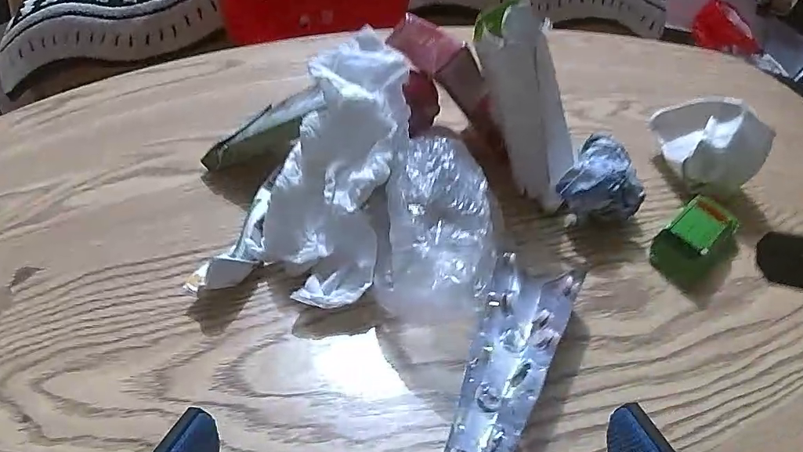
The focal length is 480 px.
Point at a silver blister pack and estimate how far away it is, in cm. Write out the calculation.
Position in the image: (508, 370)
Edge pixels: (465, 368), (541, 392)
Size in pixels = sqrt((541 - 465)^2 + (392 - 368)^2) = 80 px
Real size: about 2.8 cm
Distance from the camera = focal length * real size / size in pixels = 480 * 2.8 / 80 = 16.8 cm
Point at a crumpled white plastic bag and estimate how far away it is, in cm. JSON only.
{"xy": [343, 174], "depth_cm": 19.9}
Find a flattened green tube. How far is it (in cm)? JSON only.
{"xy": [258, 131], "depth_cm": 25.6}
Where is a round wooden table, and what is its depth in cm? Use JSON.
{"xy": [14, 361], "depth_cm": 17.2}
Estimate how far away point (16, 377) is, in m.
0.167
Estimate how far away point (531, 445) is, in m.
0.166
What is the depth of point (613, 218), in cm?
24.8
